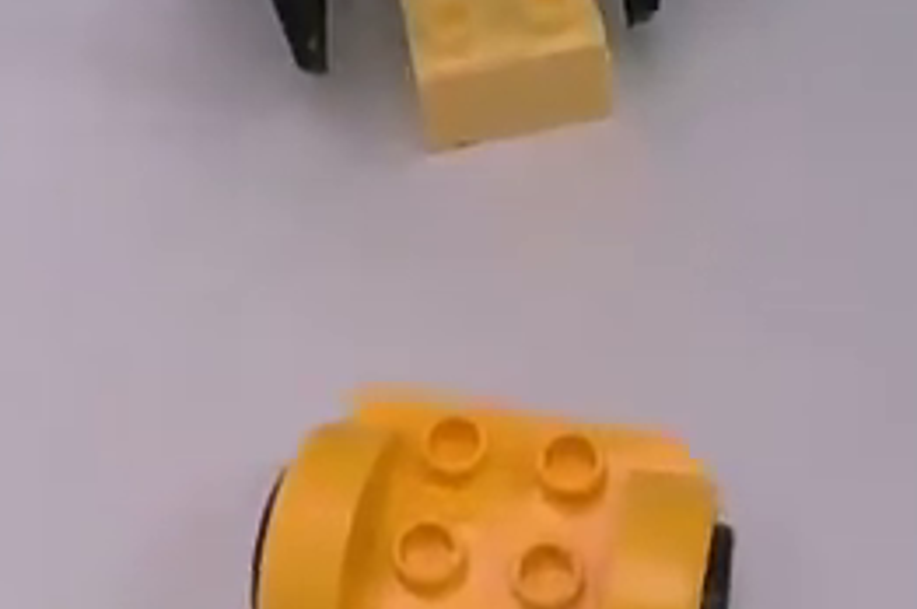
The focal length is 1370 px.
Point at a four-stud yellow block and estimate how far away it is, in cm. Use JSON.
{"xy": [502, 15], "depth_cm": 23.1}
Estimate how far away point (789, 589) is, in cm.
19.1
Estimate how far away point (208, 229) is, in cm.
24.4
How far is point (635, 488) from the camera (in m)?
0.18
